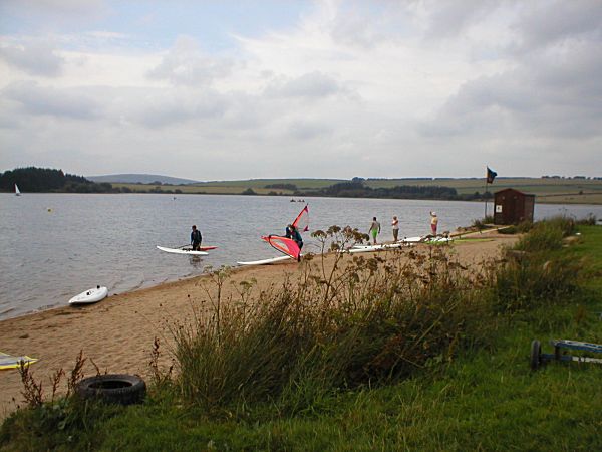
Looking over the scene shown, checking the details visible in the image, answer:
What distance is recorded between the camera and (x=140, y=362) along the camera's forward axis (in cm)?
834

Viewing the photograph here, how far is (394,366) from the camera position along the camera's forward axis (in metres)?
5.38

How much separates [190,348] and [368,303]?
2013 mm

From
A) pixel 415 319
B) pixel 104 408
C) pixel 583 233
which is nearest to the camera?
pixel 104 408

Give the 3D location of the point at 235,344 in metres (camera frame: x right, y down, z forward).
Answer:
(-0.61, 1.09, 4.89)

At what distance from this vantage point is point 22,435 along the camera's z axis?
4.26 meters

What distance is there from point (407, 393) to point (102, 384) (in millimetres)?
2943

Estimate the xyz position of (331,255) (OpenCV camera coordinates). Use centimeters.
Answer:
(149, 144, 2581)

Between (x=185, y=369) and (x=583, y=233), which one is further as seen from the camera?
(x=583, y=233)

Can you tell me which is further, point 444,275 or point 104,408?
point 444,275

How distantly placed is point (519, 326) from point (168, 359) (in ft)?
17.1

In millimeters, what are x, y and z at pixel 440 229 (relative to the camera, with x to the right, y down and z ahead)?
(14031, 352, 53188)

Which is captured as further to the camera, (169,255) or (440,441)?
(169,255)

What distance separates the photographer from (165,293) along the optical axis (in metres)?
16.6

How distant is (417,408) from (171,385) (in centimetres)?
237

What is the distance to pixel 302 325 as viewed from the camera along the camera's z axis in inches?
217

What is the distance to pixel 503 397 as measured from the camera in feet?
15.0

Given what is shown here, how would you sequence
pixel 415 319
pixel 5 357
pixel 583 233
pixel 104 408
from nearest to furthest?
pixel 104 408 → pixel 415 319 → pixel 5 357 → pixel 583 233

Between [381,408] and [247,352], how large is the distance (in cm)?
129

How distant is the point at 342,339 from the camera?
536 centimetres

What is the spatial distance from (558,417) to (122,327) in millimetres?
9578

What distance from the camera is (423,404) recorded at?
4.51m

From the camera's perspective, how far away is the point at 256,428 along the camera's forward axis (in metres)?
4.19
